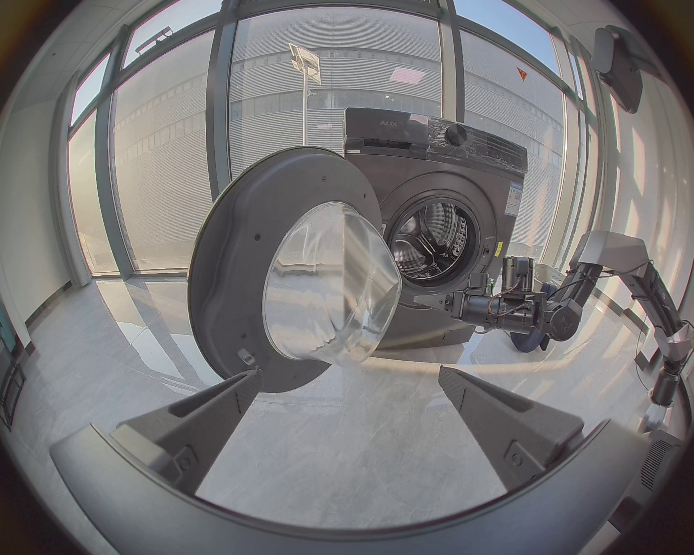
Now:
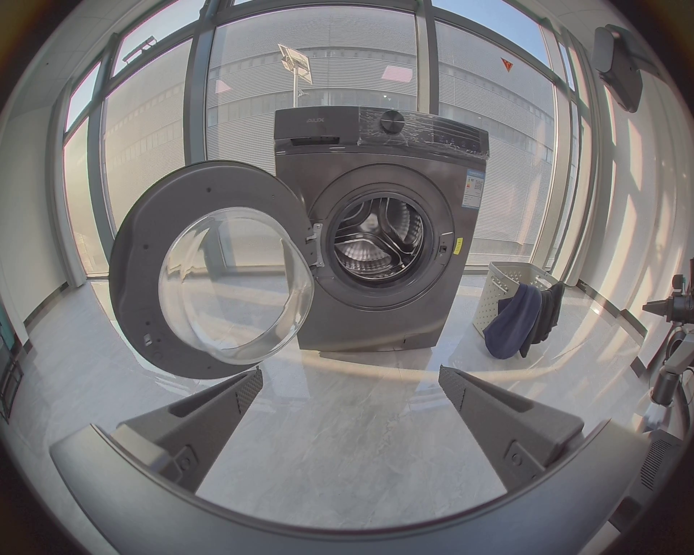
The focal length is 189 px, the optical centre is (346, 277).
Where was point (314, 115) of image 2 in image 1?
[387, 119]
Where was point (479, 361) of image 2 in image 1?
[505, 354]
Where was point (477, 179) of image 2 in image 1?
[517, 190]
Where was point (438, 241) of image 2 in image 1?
[483, 245]
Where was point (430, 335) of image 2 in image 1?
[464, 331]
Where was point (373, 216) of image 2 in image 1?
[413, 218]
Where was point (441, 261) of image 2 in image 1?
[483, 262]
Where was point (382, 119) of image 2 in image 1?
[448, 131]
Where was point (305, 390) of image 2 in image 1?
[355, 389]
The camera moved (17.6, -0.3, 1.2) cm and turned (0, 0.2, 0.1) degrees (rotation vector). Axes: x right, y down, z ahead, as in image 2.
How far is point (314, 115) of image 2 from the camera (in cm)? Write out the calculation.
In image 1: (387, 119)
Lens distortion: too large to triangulate
Estimated depth ~ 35.8 cm
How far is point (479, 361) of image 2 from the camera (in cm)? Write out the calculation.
In image 1: (505, 354)
Lens distortion: too large to triangulate
Estimated depth ~ 68.1 cm
